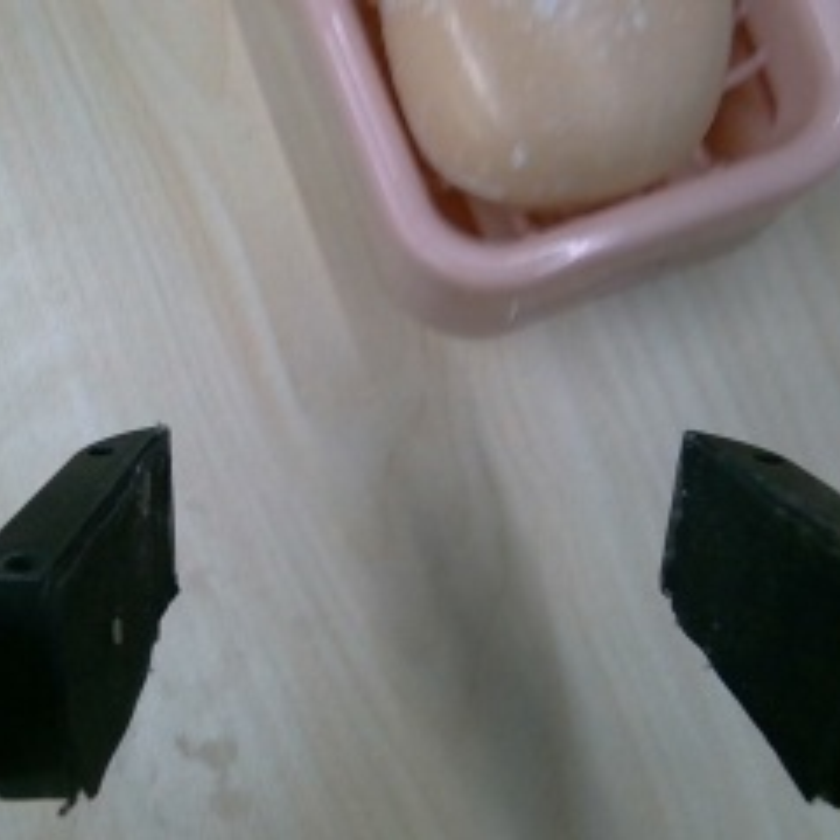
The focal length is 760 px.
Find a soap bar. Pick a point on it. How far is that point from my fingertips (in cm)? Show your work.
Where the fingertips would meet: pixel (405, 463), depth ≈ 11.2 cm
Soap bar: pixel (561, 92), depth ≈ 11.7 cm
Forward = object depth − fingertip depth = 11.7 − 11.2 = 0.5 cm
Right of the fingertips ≈ 2.5 cm
Down from the fingertips ≈ -5.7 cm
Straight-line distance = √(forward² + right² + down²) = √(0.5² + 2.5² + (-5.7)²) = 6.2 cm
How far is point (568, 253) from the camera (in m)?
0.12
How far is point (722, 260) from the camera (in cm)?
15.5
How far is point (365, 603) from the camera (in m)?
0.16
